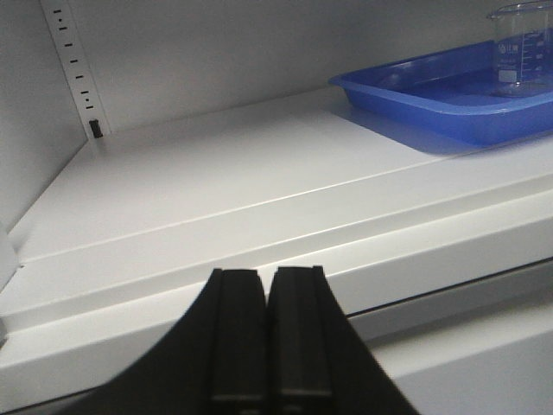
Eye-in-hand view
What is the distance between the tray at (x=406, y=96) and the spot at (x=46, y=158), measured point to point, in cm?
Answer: Straight line: 33.9 cm.
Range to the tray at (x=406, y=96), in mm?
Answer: Its depth is about 337 mm.
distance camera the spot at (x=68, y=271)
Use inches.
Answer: 9.3 in, roughly.
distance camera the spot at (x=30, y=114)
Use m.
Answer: Close to 0.408 m.
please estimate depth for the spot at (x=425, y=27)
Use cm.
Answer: It's 63.1 cm away.
